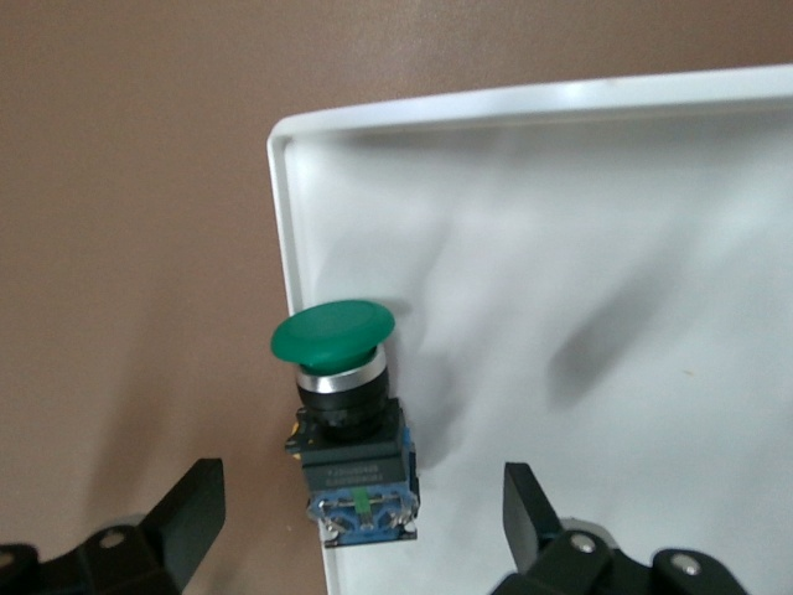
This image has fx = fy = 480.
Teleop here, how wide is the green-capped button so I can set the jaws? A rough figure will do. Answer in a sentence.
The green-capped button is roughly 4 cm across.

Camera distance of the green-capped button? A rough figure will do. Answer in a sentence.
The green-capped button has a depth from the camera of 17 cm.

